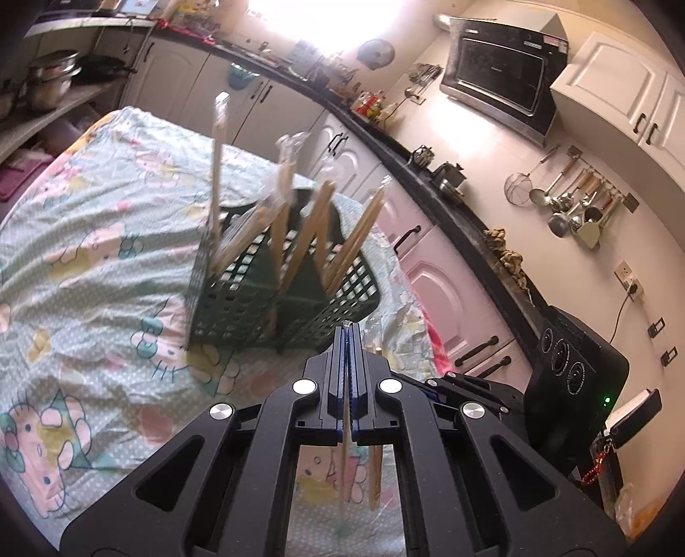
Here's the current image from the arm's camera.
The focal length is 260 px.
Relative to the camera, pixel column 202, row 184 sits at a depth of 15 inches.
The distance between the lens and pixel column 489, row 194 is 44 inches.
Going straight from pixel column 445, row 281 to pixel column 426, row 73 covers 74 inches.
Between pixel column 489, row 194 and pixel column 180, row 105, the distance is 70 inches.
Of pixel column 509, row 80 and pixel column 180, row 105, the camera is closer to pixel column 509, row 80.
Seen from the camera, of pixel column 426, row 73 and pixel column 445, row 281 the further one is pixel column 426, row 73.
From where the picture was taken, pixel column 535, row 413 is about 5 inches away.
